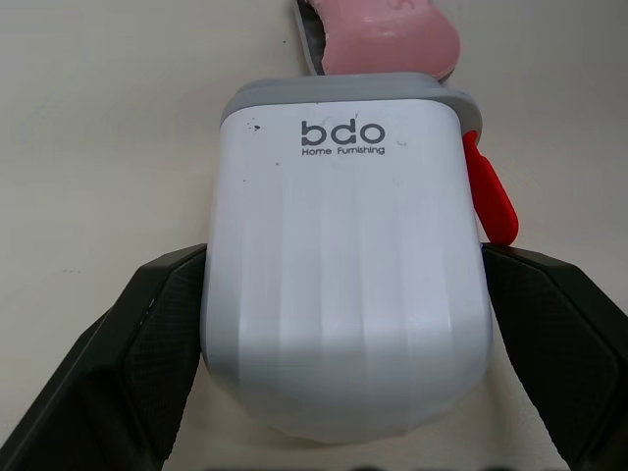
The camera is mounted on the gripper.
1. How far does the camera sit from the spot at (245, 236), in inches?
About 3 in
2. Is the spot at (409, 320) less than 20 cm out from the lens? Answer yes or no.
Yes
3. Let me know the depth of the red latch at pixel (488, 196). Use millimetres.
About 96 mm
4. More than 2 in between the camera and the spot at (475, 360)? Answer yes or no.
Yes
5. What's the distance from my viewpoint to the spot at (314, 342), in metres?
About 0.07 m
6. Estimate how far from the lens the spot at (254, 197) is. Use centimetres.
About 8 cm
